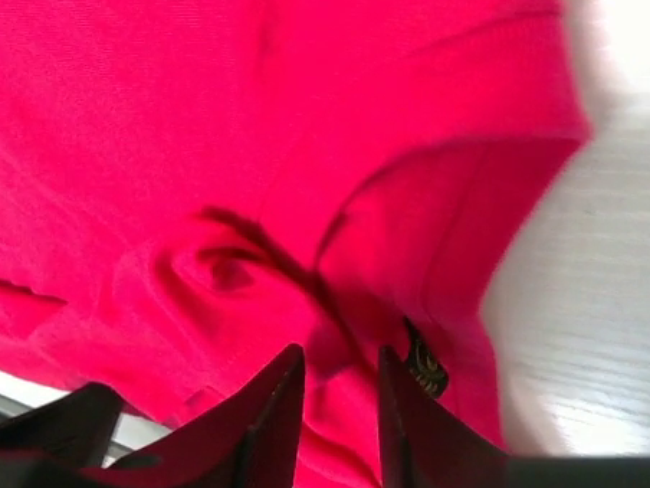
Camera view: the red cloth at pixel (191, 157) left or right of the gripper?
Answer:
left
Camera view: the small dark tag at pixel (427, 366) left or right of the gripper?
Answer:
right
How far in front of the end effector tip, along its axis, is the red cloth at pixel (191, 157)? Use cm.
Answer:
approx. 4 centimetres
